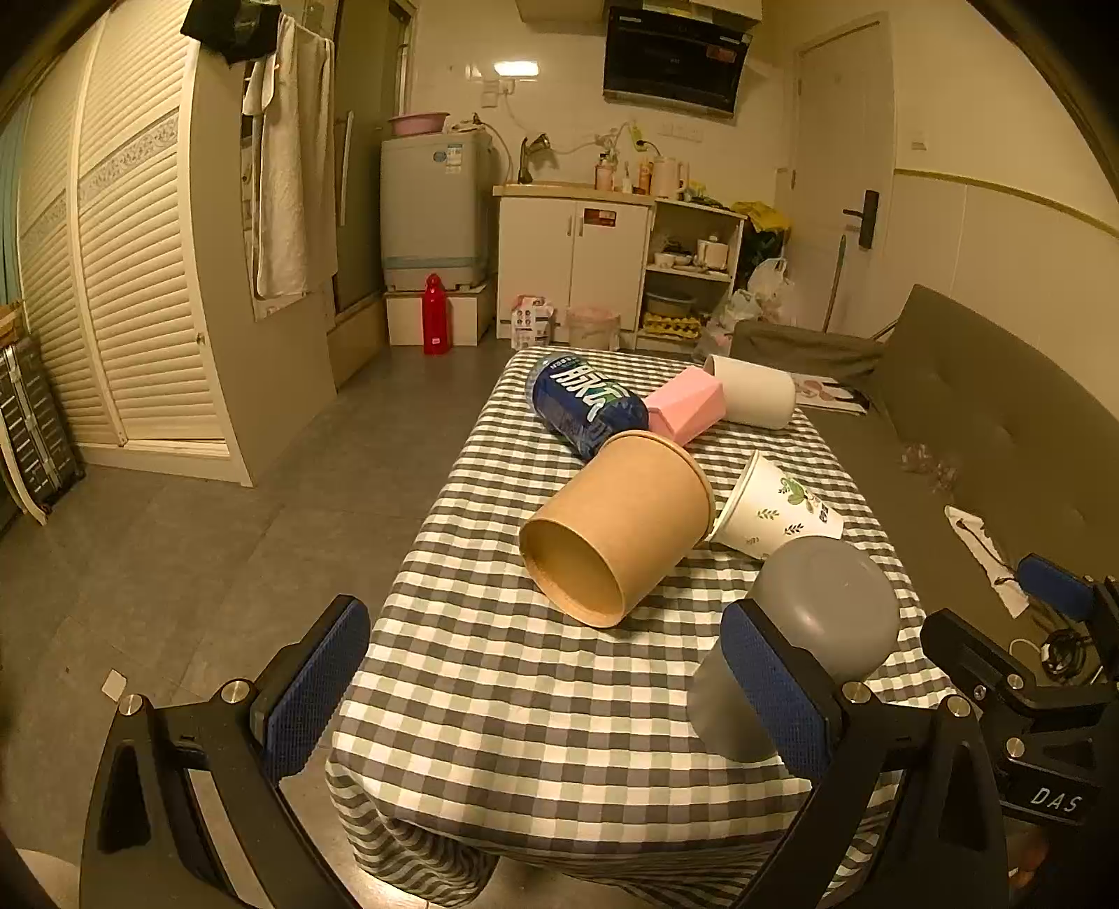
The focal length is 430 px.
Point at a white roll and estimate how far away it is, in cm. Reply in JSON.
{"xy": [759, 396], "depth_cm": 41.2}
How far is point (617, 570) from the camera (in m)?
0.196
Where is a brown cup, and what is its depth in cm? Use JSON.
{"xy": [608, 538], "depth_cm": 19.8}
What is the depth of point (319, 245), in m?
1.177
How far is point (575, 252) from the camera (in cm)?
184.3
